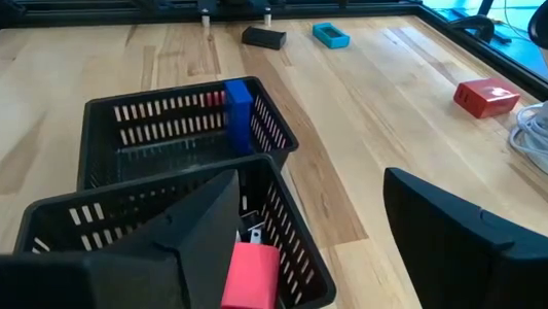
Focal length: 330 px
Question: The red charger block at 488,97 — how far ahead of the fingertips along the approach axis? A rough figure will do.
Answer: Around 28 centimetres.

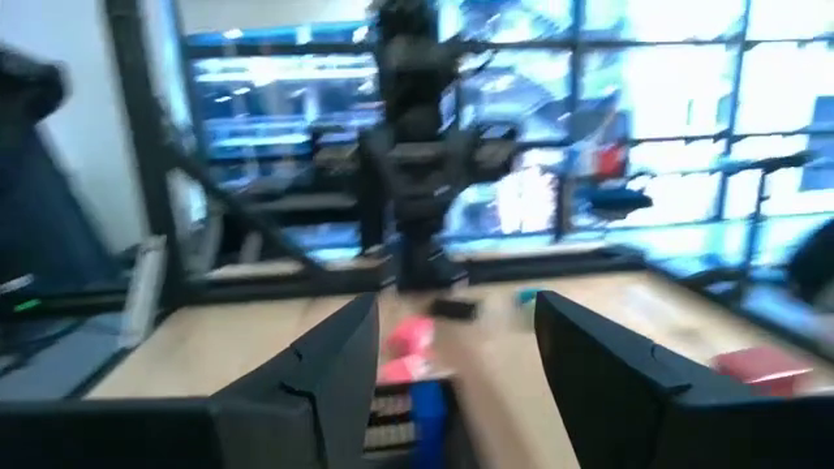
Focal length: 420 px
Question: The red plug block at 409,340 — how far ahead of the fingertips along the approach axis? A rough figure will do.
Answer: Around 28 centimetres.

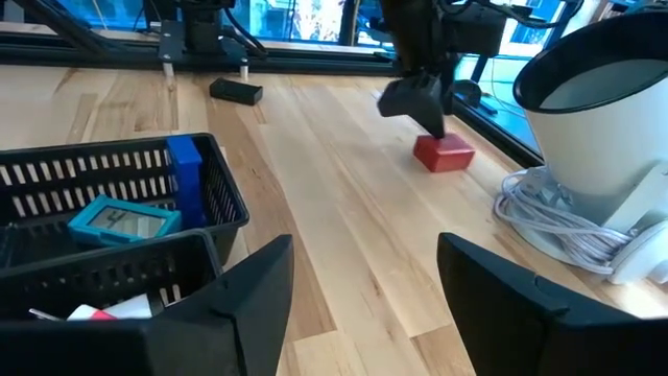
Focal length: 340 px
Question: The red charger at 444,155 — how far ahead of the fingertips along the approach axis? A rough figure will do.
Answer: Around 27 centimetres.

